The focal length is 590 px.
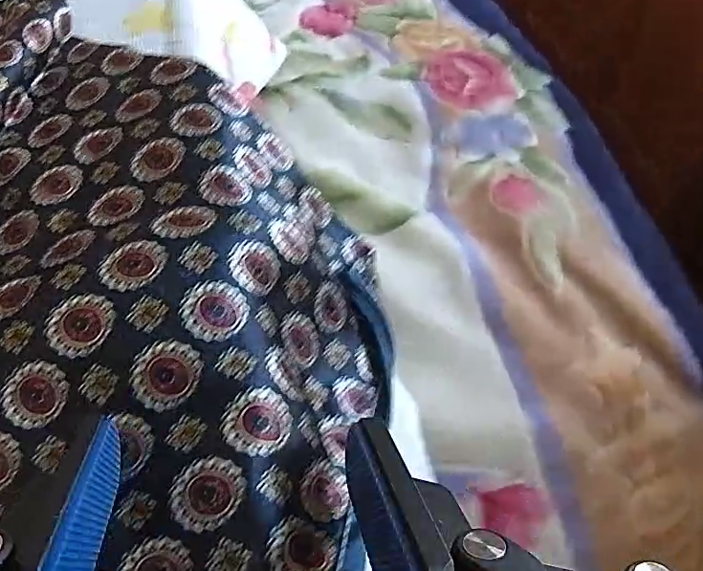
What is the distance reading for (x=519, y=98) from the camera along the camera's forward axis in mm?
539

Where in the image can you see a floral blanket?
[486, 170]

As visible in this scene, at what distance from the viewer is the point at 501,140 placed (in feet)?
1.644

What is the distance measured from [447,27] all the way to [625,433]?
45.2cm

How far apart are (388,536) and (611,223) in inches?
16.98

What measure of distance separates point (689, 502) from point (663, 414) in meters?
0.063

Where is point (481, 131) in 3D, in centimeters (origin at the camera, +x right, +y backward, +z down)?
(11.6, -50.6, -13.2)

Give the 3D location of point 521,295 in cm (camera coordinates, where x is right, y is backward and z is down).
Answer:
(11.8, -40.3, 0.6)

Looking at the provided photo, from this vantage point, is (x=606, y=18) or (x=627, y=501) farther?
(x=606, y=18)

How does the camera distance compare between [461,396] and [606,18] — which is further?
[606,18]

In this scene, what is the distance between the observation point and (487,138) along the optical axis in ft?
1.642

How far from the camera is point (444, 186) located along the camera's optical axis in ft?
1.513

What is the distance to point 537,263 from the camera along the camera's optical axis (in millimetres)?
421

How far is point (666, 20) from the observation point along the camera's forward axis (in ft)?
3.097

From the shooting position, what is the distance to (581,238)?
17.35 inches

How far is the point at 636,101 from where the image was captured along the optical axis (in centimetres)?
110.0

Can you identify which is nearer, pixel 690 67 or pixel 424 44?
pixel 424 44
